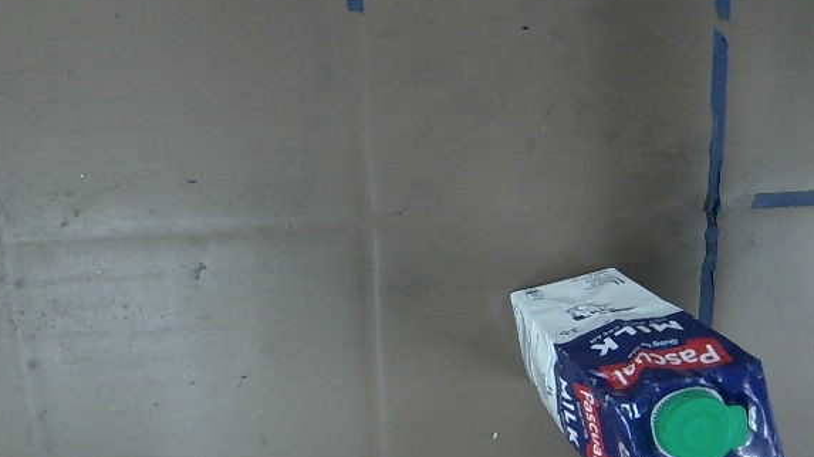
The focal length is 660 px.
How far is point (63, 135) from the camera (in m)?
0.438
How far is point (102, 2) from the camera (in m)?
0.422
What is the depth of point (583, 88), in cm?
43.6
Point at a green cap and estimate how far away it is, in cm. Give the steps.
Position in the image: (698, 429)
Endpoints: (657, 406), (736, 447)
Size in pixels = √((736 − 657)² + (447 − 406)²) = 89 px
True size ≈ 3.6 cm
Depth = focal length × true size / size in pixels = 660 × 3.6 / 89 = 26.7 cm
